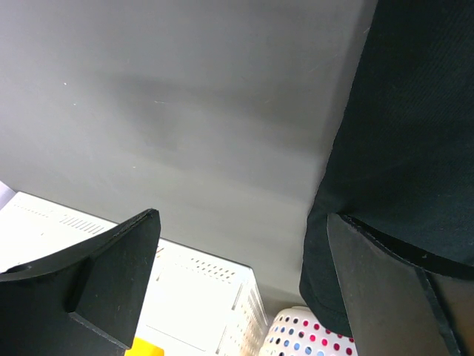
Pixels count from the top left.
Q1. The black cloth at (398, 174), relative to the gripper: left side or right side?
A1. For alignment with the black cloth at (398, 174), the direction of travel is right.

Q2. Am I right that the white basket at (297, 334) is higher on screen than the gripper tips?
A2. No.

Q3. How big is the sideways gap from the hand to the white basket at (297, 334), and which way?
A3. The arm's lateral step to align the jaws with the white basket at (297, 334) is 5.5cm to the right.

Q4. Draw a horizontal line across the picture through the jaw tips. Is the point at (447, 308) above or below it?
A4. In the picture, the point at (447, 308) is below the jaw tips.

